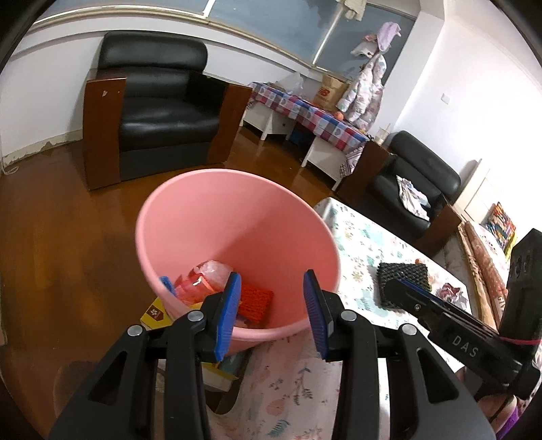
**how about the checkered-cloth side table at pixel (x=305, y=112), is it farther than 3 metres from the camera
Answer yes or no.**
no

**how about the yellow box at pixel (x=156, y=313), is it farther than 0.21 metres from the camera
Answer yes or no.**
yes

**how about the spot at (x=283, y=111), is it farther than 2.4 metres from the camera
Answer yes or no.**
no

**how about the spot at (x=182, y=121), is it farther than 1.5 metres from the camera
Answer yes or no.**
no

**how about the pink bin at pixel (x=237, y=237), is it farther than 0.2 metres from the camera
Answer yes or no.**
yes

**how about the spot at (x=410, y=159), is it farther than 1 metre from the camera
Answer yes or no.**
yes

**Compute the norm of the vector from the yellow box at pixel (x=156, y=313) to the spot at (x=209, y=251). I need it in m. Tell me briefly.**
My estimate is 0.16 metres.

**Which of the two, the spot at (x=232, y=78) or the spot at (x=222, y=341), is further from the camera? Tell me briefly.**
That would be the spot at (x=232, y=78).

